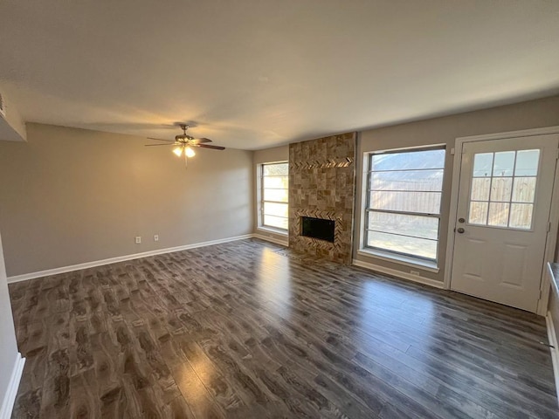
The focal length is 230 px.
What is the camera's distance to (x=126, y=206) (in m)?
4.65

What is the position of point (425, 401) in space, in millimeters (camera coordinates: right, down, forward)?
(1055, 1388, 1660)

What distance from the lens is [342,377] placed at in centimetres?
187

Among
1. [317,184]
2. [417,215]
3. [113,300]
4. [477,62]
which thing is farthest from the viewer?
[317,184]

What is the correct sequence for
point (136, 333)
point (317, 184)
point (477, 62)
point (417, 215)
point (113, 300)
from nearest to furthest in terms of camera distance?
1. point (477, 62)
2. point (136, 333)
3. point (113, 300)
4. point (417, 215)
5. point (317, 184)

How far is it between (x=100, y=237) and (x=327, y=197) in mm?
4528

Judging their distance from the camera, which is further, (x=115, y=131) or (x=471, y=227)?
(x=115, y=131)

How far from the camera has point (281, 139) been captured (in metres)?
4.99

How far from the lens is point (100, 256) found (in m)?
4.43

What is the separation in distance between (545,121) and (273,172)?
4.98 meters

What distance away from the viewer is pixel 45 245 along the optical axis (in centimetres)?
391

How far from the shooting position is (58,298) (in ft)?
10.3

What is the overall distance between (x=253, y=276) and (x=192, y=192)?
281 centimetres

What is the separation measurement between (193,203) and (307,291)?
11.9ft

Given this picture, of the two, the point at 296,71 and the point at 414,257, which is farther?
the point at 414,257

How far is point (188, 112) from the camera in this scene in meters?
3.10

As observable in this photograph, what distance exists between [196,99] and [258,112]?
81 cm

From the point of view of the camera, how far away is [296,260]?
479 centimetres

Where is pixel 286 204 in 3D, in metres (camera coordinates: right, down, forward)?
(0.20, -0.13, 6.11)

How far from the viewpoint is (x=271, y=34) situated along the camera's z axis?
5.05 feet

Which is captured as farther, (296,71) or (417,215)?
(417,215)

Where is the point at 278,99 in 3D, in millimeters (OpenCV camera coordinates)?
(-15, -1290, 2709)

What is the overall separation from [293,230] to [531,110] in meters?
4.27
